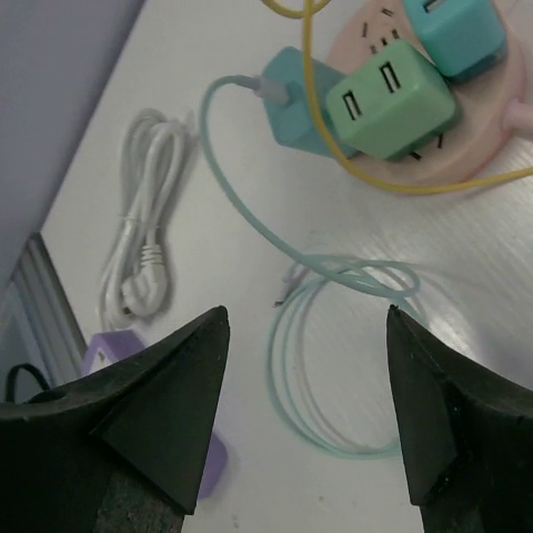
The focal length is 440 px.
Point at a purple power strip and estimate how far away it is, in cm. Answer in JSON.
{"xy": [113, 347], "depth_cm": 35.8}
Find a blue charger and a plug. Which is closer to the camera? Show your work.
Blue charger: at (291, 121), depth: about 19.4 cm
Plug: at (394, 104), depth: about 16.3 cm
Depths: 16.3 < 19.4
Closer: plug
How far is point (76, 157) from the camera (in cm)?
46.0
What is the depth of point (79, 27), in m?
0.39
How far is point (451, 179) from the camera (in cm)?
21.0
